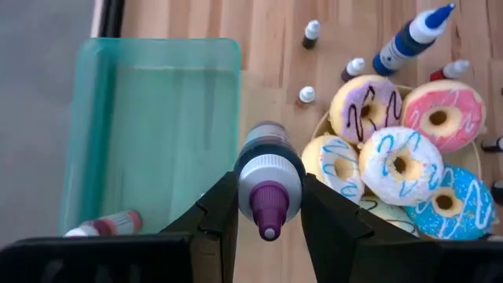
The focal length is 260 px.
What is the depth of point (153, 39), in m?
0.337
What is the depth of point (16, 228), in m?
0.330
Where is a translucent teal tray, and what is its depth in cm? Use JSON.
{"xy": [152, 144], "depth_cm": 33.3}
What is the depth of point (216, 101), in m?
0.338
